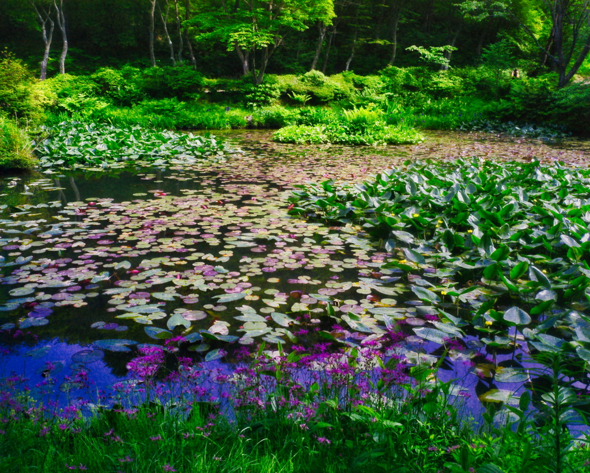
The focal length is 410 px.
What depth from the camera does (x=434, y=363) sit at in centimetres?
203

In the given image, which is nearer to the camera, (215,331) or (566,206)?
(215,331)

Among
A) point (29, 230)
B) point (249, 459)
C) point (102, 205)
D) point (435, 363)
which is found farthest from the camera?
point (102, 205)

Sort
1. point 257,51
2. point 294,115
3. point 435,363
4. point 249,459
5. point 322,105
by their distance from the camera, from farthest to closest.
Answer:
point 257,51 → point 322,105 → point 294,115 → point 435,363 → point 249,459

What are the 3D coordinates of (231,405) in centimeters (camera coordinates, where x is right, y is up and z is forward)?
(-27, -72, 172)

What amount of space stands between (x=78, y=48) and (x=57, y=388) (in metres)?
25.5

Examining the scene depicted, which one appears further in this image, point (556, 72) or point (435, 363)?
point (556, 72)

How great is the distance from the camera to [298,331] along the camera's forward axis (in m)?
2.29

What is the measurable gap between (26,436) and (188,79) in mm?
16448

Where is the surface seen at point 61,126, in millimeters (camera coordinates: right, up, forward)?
(-5453, 2562, 9477)

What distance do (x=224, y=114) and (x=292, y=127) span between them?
3.57 meters

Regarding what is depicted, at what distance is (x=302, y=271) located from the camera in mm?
3129

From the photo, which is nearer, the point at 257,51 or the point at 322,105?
the point at 322,105

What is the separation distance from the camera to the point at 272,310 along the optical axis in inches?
100.0

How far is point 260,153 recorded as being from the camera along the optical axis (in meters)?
9.05

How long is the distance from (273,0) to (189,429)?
18389mm

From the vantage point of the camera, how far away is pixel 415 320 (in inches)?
95.1

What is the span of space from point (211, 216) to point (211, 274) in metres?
1.57

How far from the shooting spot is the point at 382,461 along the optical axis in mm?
1301

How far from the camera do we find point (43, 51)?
835 inches

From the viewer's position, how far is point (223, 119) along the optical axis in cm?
1362

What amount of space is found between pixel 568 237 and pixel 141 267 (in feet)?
10.3

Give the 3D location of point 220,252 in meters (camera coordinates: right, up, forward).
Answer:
(-0.63, -0.14, 3.45)
